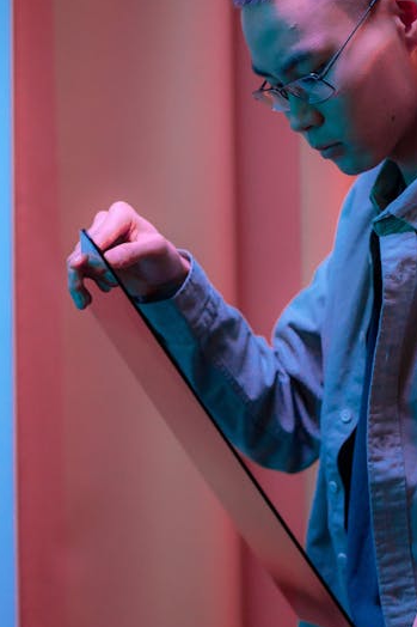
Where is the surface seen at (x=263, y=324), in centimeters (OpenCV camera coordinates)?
(8, 2, 166)

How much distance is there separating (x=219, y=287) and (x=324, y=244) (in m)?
0.17

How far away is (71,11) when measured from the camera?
5.33 ft

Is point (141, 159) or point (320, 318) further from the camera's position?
point (141, 159)

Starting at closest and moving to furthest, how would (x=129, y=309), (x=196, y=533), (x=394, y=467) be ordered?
(x=129, y=309)
(x=394, y=467)
(x=196, y=533)

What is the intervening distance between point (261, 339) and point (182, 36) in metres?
0.55

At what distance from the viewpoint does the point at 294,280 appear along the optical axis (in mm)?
1662

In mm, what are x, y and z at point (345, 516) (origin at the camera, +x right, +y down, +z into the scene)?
(144, 213, 1151)

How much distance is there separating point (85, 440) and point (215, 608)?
306mm

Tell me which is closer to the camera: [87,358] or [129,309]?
[129,309]

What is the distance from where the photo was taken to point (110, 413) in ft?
5.27

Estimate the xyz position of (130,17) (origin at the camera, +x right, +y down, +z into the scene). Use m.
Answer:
(-0.11, -0.43, 1.65)

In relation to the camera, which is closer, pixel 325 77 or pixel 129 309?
pixel 129 309

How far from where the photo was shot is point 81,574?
1.58 metres

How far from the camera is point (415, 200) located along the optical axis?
3.49 ft

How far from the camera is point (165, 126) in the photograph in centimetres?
164

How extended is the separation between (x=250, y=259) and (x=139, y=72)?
316 millimetres

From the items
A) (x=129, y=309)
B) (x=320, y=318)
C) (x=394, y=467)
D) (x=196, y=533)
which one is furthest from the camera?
(x=196, y=533)

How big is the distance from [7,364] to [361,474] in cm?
75

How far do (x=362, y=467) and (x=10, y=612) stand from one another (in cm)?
78

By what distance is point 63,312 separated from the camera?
63.3 inches

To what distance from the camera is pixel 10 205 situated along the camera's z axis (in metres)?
1.71

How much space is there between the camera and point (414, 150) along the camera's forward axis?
3.66ft
